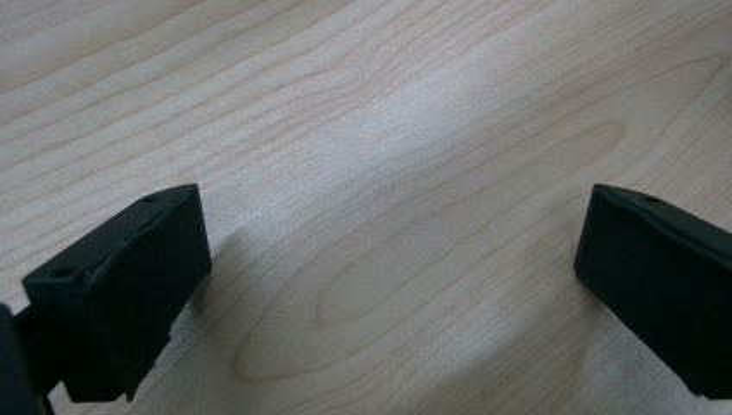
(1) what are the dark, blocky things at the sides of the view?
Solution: gripper fingers
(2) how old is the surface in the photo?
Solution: can't tell from a photo
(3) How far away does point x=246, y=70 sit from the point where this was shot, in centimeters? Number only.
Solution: 11.9
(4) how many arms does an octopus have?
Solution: an octopus has eight arms.
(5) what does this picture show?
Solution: a close view of a pale surface with wood grain, with two dark gripper fingers coming in from the left and right edges.
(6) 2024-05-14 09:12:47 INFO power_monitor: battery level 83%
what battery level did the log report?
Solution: the log reported a battery level of 83%.
